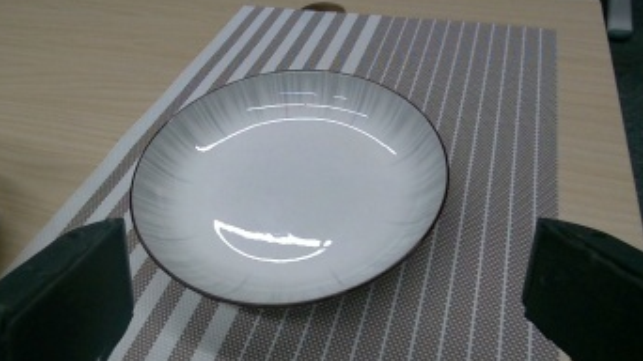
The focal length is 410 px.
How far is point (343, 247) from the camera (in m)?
0.23
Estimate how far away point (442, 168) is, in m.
0.22
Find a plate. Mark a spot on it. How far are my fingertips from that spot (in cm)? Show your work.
Where the fingertips would meet: pixel (323, 226), depth ≈ 11.2 cm
Plate: pixel (290, 183), depth ≈ 27.0 cm
Forward = object depth - fingertip depth = 27.0 - 11.2 = 15.8 cm
Right of the fingertips ≈ -0.9 cm
Down from the fingertips ≈ -1.9 cm
Total distance = √(forward² + right² + down²) = √(15.8² + (-0.9)² + (-1.9)²) = 15.9 cm
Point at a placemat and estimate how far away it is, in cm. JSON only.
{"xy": [420, 352], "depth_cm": 19.3}
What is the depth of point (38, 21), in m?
0.47
